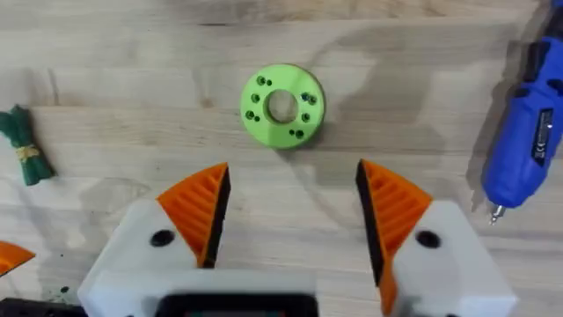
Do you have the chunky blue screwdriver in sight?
Yes

